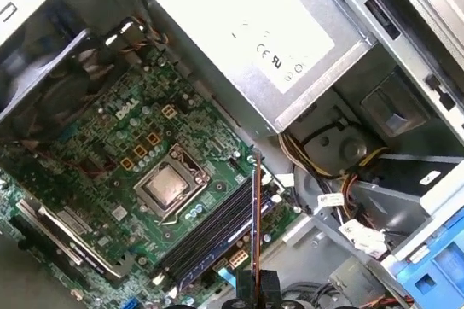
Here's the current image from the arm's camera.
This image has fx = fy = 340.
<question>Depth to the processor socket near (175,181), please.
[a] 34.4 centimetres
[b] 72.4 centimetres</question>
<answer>a</answer>
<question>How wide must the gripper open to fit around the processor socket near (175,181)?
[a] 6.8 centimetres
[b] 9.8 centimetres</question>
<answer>a</answer>
